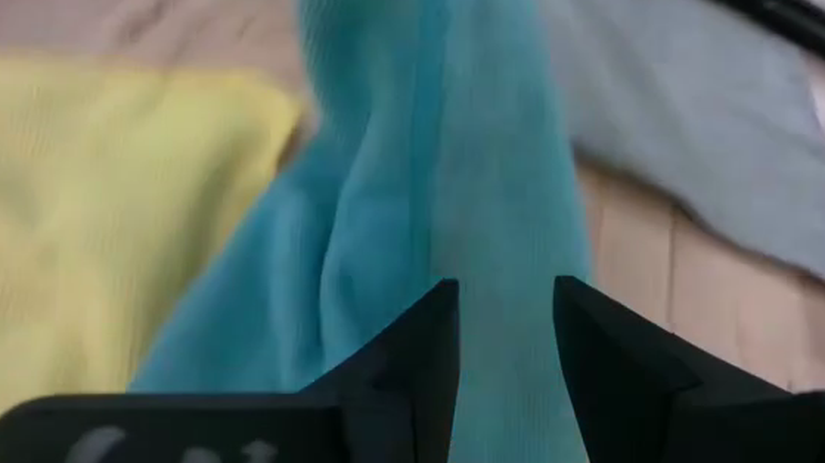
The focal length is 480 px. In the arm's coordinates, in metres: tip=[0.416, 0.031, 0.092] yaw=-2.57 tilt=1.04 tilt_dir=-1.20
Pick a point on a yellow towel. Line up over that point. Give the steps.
Yellow towel: pixel (133, 152)
Where the gripper would land: (406, 410)
Gap right in the picture ≈ -0.126 m
Gap up in the picture ≈ 0.089 m
Picture right, in the arm's axes = (cos(yaw), sin(yaw)) = (cos(-2.57), sin(-2.57)) = (-0.841, -0.541)
Picture up, in the arm's axes = (-sin(yaw), cos(yaw)) = (0.541, -0.841)
Move = gap right × picture right + gap up × picture up = -0.126 × (-0.841, -0.541) + 0.089 × (0.541, -0.841) = (0.154, -0.007) m
Target = tip + move = (0.416, 0.031) + (0.154, -0.007) = (0.570, 0.024) m
Length of the move = √(0.154² + (-0.007)²) = 0.154 m
Lined up already (within 0.02 m)? 0.154 ≥ 0.02, so no
